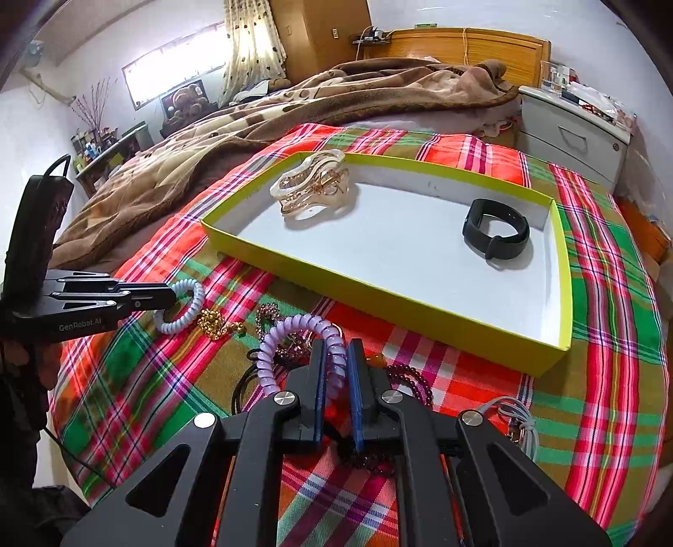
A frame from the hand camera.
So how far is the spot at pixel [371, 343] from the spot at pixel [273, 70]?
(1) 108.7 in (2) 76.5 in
1
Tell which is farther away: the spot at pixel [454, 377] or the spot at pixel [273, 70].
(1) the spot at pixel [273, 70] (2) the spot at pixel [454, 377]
1
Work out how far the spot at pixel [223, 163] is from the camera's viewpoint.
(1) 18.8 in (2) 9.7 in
1
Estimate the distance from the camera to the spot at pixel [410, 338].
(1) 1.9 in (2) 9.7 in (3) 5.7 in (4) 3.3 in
3
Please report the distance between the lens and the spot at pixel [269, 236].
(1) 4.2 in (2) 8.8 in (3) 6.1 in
2
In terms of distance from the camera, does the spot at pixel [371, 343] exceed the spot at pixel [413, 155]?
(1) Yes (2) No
2
